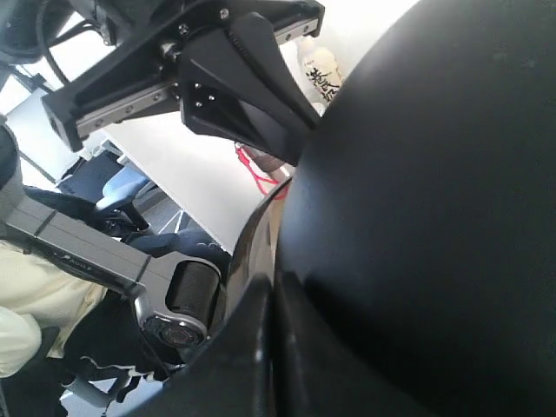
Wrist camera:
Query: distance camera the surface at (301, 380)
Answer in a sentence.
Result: Judging by eye, the surface at (301, 380) is 6.9 cm from the camera.
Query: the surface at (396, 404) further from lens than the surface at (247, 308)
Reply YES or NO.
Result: NO
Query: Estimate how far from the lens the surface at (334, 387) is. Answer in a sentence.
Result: The z-distance from the camera to the surface at (334, 387) is 6.7 cm.
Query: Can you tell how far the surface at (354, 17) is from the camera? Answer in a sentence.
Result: The picture puts the surface at (354, 17) at a depth of 81.2 cm.
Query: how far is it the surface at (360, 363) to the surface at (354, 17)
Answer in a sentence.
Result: From the surface at (360, 363) to the surface at (354, 17) it is 82.9 cm.
